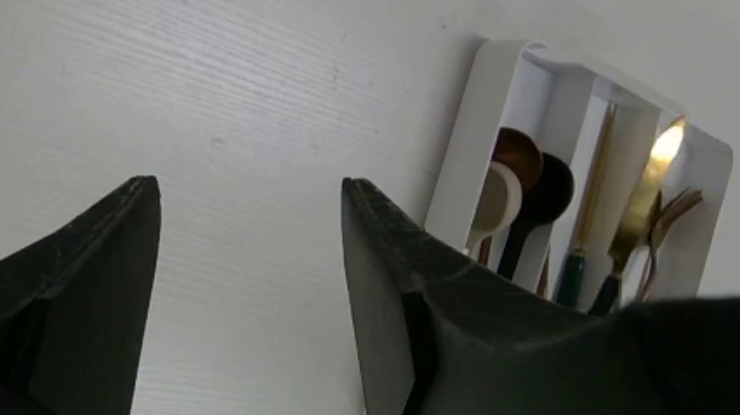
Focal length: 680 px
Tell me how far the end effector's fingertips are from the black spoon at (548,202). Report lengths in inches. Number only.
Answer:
13.4
